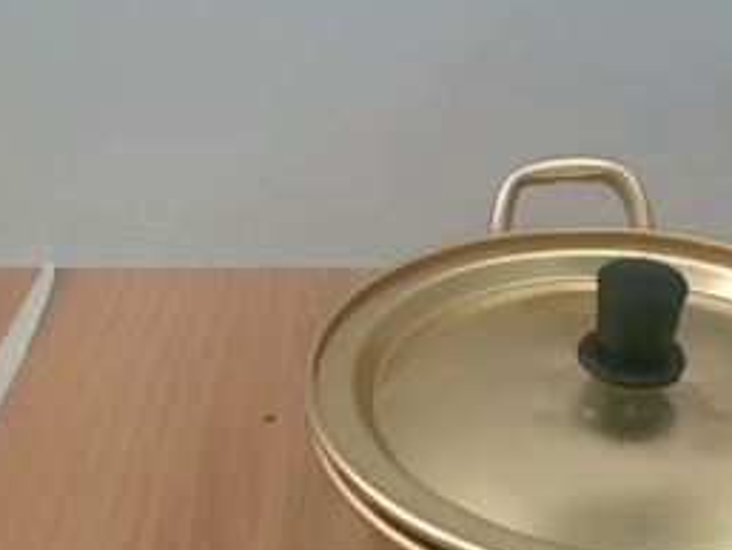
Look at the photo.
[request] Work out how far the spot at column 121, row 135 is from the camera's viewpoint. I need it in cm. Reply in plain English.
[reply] I'd estimate 47.7 centimetres.
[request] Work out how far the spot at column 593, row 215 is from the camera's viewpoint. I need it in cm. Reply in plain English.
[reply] I'd estimate 48.6 centimetres.
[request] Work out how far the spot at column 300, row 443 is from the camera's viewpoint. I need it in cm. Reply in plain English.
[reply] I'd estimate 38.4 centimetres.
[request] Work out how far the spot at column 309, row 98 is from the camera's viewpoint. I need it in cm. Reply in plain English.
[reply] I'd estimate 46.6 centimetres.
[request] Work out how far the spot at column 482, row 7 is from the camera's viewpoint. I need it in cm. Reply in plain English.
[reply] I'd estimate 44.4 centimetres.
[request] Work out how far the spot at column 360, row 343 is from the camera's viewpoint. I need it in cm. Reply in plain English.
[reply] I'd estimate 30.1 centimetres.
